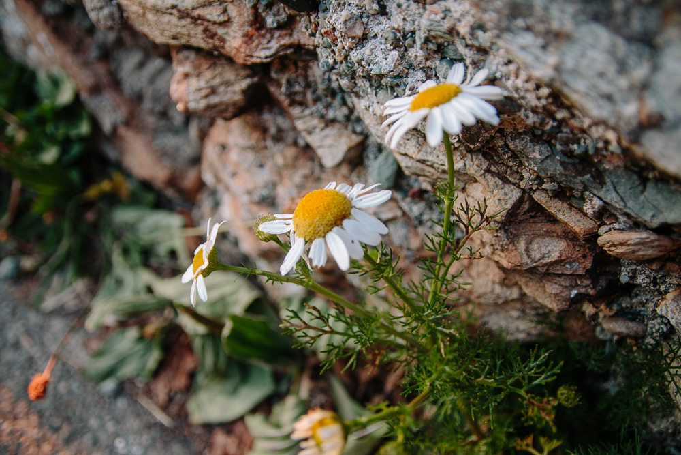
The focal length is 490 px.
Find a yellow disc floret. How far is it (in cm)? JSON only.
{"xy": [320, 213], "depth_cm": 11.8}
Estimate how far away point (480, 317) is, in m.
0.18
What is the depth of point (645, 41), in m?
0.10
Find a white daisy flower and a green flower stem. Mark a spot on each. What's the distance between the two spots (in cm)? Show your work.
White daisy flower: at (330, 225), depth: about 11.9 cm
Green flower stem: at (321, 292), depth: about 12.7 cm
Difference in the image plane: about 1.8 cm
Depth difference = 12.7 - 11.9 = 0.8 cm
Straight-line distance = sqrt(difference in the image plane^2 + depth difference^2) = sqrt(1.8^2 + 0.8^2) = 2.0 cm
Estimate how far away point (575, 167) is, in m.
0.12
